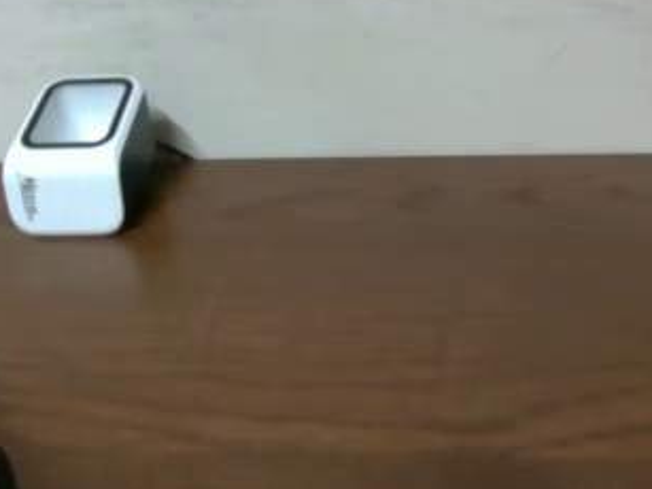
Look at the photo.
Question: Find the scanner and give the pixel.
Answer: (77,152)

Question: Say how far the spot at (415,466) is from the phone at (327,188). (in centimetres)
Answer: phone not visible

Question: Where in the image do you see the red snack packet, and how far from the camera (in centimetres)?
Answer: not found

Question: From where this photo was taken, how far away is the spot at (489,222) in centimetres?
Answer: about 49 centimetres

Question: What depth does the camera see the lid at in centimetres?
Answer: not in this picture

